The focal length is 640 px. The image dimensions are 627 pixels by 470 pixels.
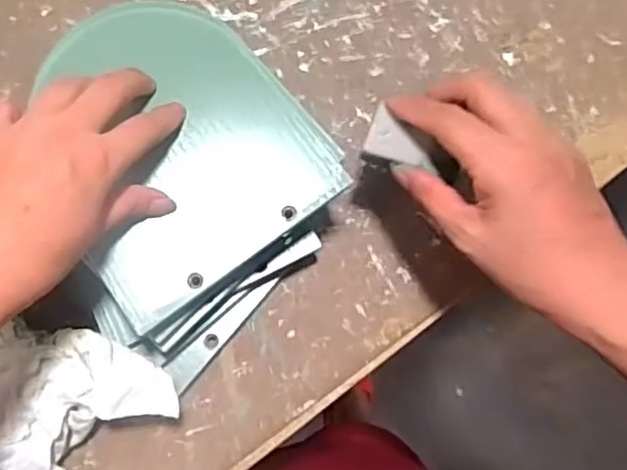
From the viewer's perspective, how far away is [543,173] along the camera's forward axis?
1.027 ft

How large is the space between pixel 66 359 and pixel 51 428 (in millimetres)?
40

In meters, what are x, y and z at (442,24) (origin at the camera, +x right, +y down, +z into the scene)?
(0.096, -0.165, 0.492)

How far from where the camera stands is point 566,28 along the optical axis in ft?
1.655

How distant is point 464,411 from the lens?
4.582 feet

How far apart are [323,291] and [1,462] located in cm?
22.1

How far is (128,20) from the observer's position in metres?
0.367

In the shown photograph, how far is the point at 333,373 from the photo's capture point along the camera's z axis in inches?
17.23

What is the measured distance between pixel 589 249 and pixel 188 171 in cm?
22.4

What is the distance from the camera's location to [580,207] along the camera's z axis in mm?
319

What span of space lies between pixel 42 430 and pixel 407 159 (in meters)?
0.258

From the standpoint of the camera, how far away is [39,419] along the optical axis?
1.200 ft

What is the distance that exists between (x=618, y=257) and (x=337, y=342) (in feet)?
0.592

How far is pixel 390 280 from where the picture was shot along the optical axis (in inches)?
17.84

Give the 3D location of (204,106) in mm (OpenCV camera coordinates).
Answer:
(-71, -83, 394)

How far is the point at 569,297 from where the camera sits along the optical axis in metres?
0.322

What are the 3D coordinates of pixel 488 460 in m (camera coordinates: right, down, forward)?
(0.324, 0.424, 1.398)
